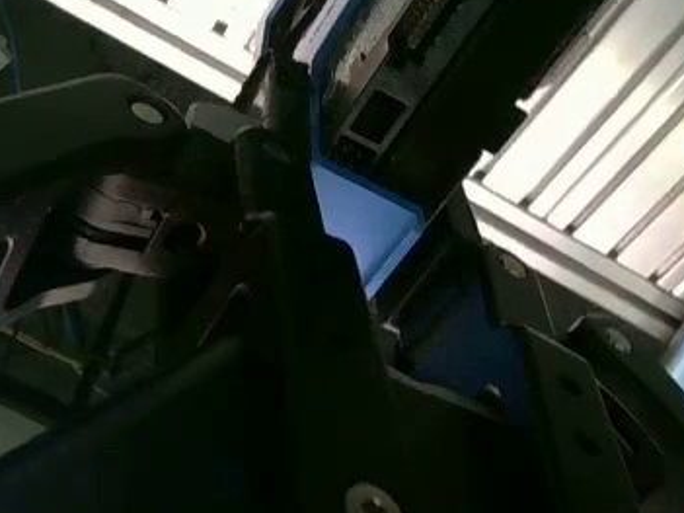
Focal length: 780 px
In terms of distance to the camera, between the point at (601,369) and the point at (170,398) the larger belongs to the point at (601,369).
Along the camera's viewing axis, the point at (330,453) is 6.9 cm out.
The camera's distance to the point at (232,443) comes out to 7.4 cm.
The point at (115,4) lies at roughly 45.8 cm from the camera.
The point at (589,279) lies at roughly 57.6 cm from the camera.
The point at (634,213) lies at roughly 54.2 cm from the camera.
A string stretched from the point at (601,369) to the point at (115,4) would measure 42.0 cm.
